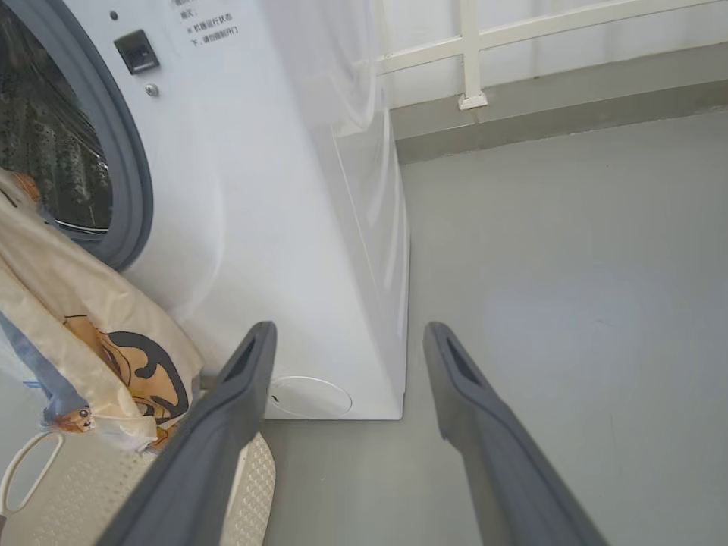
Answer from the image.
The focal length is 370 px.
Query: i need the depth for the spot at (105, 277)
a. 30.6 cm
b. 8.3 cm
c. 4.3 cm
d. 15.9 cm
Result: a
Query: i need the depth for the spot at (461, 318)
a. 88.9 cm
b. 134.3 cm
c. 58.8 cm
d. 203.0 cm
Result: c
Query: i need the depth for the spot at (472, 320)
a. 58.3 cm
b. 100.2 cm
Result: a
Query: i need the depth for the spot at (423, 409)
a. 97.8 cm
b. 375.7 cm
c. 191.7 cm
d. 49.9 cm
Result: d
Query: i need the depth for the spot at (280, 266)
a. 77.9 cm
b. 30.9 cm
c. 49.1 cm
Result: b
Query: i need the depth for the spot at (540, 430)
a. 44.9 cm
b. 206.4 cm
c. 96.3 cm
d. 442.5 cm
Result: a
